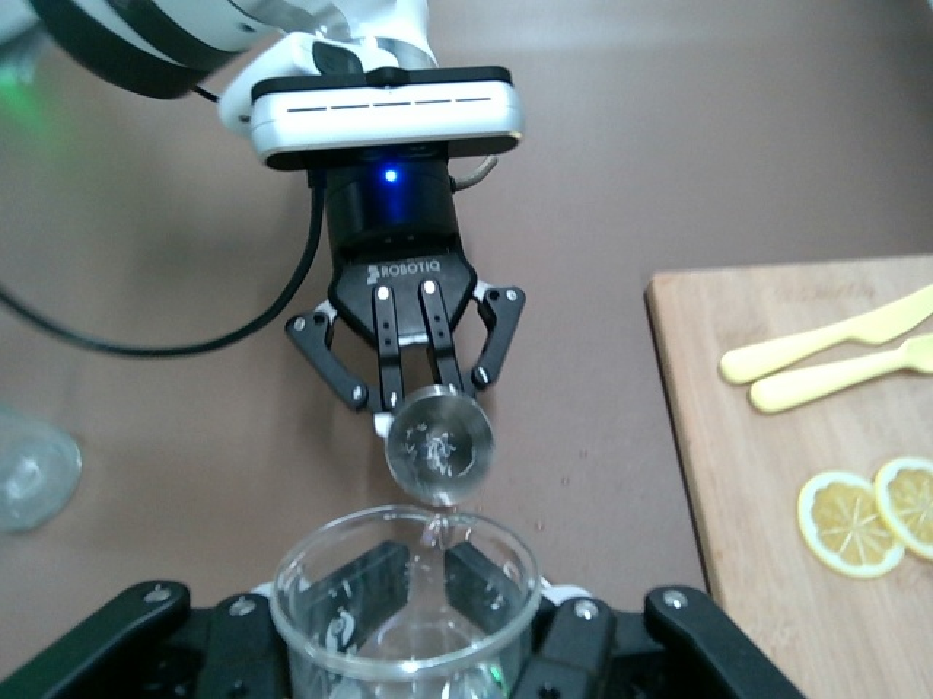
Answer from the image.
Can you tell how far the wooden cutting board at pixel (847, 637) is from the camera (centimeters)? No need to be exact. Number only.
30
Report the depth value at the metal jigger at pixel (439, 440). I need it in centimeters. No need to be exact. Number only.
24
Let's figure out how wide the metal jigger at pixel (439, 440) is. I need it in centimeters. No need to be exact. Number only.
4
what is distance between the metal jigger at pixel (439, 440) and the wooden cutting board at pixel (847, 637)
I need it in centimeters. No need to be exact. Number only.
25
